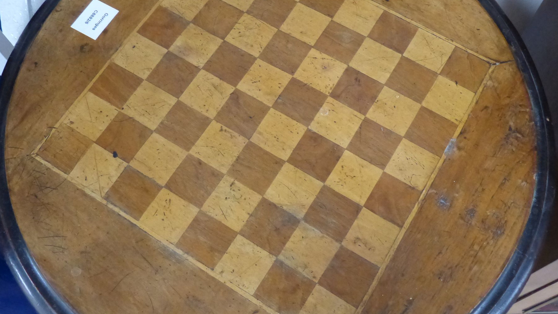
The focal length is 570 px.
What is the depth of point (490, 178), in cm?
47.9
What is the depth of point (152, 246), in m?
0.464
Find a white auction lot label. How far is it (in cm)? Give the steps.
Position in the image: (94, 19)
Endpoints: (78, 31), (111, 6)
Span in the image = sqrt((111 - 78)^2 + (31 - 6)^2) = 41 px
Real span: about 3.9 cm
Depth = focal length * real span / span in the image = 570 * 3.9 / 41 = 54.2 cm
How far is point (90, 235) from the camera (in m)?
0.465
